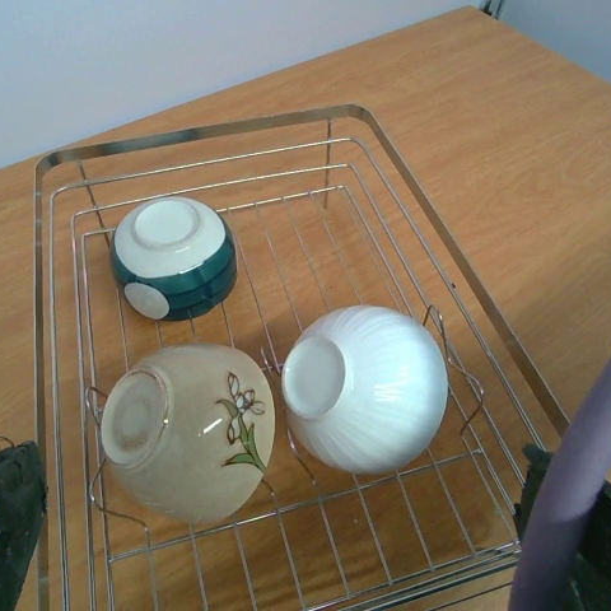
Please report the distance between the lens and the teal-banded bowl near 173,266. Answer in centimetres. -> Approximately 40.1 centimetres.
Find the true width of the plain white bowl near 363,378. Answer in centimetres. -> Approximately 10.5 centimetres.
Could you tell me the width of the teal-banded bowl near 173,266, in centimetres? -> Approximately 10.5 centimetres.
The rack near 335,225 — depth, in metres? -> Approximately 0.535 metres.
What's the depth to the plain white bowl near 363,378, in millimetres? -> Approximately 303 millimetres.
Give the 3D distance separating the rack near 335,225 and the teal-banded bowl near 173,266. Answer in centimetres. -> Approximately 20.6 centimetres.
